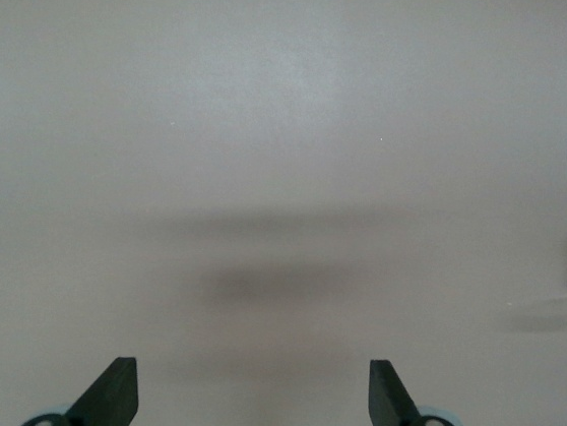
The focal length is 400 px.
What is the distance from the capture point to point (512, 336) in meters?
0.577

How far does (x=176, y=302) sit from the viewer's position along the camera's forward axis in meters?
0.551

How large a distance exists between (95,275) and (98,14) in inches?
13.24

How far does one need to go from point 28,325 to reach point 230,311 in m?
0.289

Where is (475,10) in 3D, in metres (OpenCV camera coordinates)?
(0.238, -0.251, 0.492)

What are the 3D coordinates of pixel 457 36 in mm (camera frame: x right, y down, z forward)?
(219, -222, 497)

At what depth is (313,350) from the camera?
1.873 feet

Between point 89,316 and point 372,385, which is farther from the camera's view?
point 89,316

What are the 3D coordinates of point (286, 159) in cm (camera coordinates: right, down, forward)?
(0.3, -7.0, 51.9)

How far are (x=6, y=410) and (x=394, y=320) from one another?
591 mm

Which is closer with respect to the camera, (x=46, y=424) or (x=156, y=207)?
(x=46, y=424)

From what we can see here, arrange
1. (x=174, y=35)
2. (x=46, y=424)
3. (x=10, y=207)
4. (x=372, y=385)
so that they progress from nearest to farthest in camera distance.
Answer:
1. (x=46, y=424)
2. (x=372, y=385)
3. (x=174, y=35)
4. (x=10, y=207)

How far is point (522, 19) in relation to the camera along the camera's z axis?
495 mm

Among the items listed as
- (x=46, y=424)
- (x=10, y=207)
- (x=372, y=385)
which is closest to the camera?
(x=46, y=424)

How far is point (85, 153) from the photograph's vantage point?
0.510 meters

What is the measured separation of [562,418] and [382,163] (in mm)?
495

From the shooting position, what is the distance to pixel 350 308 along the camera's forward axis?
561 millimetres

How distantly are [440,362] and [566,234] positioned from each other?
0.834 feet

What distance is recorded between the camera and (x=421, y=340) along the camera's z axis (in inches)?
22.58

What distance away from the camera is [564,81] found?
1.676 ft

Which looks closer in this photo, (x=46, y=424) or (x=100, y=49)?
(x=46, y=424)

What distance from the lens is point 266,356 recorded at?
57.0 cm

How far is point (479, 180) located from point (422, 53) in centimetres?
18.4
